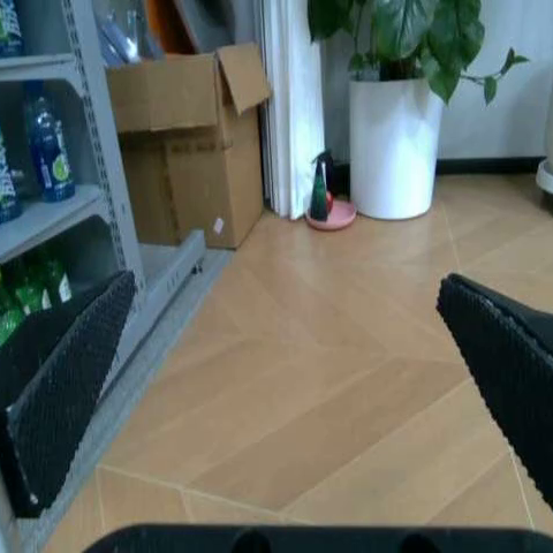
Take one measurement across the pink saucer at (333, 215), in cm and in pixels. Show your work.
Physical size ≈ 21.0 cm
Edges: (311, 226), (354, 206)
Size in the image = √((354 − 311)² + (226 − 206)²) = 47 px
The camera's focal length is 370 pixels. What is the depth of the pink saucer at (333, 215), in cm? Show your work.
Distance from the camera = focal length × physical size ÷ size in the image = 370 × 21.0 ÷ 47 = 165.3 cm
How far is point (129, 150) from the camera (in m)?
1.450
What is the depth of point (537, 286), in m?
1.085
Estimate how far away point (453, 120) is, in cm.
183.6
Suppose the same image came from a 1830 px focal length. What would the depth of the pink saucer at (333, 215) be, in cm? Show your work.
Distance from the camera = focal length × physical size ÷ size in the image = 1830 × 21.0 ÷ 47 = 817.7 cm
